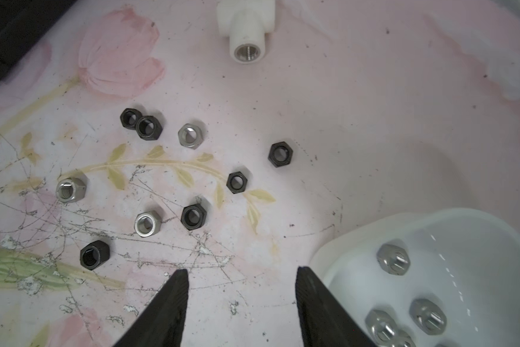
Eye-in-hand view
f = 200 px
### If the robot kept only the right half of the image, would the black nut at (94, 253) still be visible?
no

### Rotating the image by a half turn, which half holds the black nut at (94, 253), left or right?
right

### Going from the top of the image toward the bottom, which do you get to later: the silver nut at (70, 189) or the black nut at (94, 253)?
the black nut

